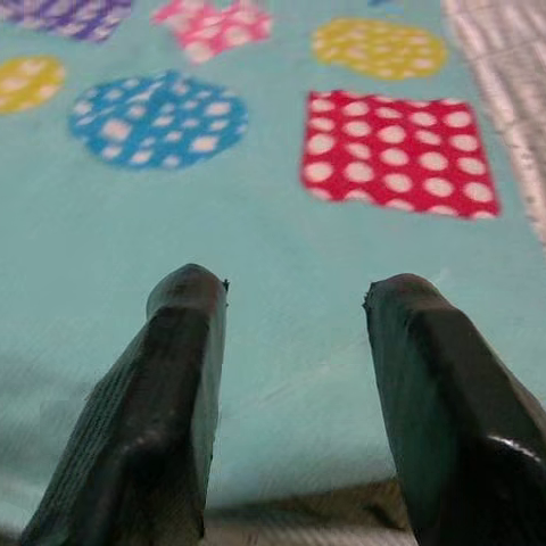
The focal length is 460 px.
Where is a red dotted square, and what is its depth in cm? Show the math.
Pixel: (390, 152)
Opposite edges: (305, 144), (487, 161)
Apparent size = √((487 − 305)² + (161 − 144)²) = 183 px
Actual size ≈ 13.6 cm
Depth = focal length × actual size / apparent size = 460 × 13.6 / 183 = 34.2 cm
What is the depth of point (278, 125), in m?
0.35
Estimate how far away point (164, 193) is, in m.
0.29
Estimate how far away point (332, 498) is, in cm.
21.3
